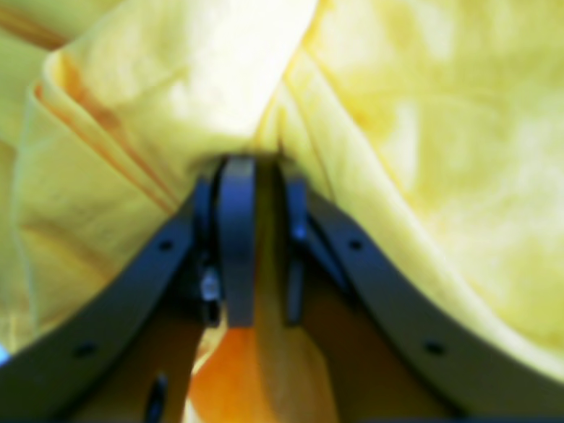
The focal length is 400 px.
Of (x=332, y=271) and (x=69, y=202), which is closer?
(x=332, y=271)

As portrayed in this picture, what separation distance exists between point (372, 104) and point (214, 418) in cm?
10.2

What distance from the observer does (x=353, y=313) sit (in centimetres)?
7.4

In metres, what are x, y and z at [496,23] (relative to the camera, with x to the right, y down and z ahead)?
(0.055, -0.048, 0.104)

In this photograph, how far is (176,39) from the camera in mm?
105

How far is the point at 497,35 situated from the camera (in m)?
0.104

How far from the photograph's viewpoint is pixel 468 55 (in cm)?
10.7

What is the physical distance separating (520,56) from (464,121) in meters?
0.020

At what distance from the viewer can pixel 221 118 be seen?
0.111 metres

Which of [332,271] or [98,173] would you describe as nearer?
[332,271]

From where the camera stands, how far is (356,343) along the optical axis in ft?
0.241

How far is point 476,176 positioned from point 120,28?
105 millimetres

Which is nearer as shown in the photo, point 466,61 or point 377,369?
point 377,369

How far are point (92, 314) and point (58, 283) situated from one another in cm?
6.7

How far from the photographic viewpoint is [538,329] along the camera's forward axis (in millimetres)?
113

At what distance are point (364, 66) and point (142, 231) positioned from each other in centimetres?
8.0

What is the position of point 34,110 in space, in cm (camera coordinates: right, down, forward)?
(-7.4, -3.0, 11.4)

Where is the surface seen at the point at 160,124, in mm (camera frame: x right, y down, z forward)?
(-35, -25, 111)

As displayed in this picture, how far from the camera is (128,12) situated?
0.105 meters

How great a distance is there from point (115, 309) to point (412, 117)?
0.090 m

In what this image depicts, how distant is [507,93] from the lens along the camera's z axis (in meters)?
0.107
